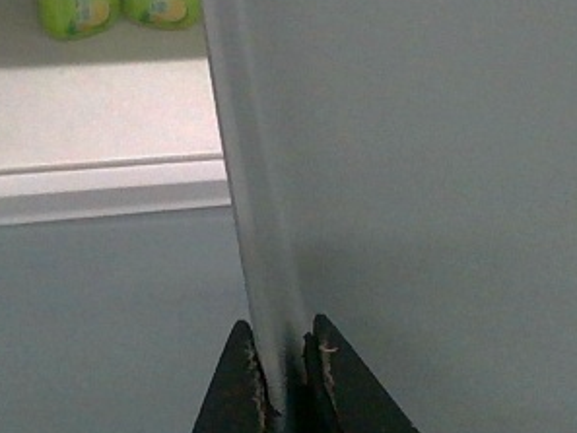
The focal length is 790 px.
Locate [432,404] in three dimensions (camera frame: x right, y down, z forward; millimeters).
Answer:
(18, 24, 105)

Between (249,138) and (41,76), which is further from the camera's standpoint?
(41,76)

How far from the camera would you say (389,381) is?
0.348 feet

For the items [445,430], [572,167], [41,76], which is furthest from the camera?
[41,76]

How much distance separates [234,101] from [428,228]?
3.5cm

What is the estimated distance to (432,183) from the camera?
12.3 cm

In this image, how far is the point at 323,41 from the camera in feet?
0.442

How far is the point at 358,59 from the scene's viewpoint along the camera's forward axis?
13.4 centimetres

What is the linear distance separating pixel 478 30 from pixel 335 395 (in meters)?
0.083

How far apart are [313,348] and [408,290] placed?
2.9 cm

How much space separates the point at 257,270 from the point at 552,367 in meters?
0.042

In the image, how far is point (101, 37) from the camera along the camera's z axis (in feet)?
3.068

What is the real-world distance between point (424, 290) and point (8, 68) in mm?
880

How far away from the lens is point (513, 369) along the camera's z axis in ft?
0.358

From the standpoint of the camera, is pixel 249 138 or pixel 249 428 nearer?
pixel 249 428

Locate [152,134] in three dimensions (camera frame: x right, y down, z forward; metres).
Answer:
(-0.157, -0.095, 0.881)

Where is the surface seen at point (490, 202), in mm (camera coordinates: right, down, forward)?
(30, -2, 122)

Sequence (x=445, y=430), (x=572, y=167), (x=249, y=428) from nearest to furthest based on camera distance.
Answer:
(x=249, y=428) < (x=445, y=430) < (x=572, y=167)

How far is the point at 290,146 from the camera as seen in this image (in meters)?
0.123

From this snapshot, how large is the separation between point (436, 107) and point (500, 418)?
2.00 inches

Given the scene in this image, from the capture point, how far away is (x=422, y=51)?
13.7 centimetres

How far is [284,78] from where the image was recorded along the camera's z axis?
13.0 cm

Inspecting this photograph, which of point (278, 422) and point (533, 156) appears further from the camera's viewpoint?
point (533, 156)
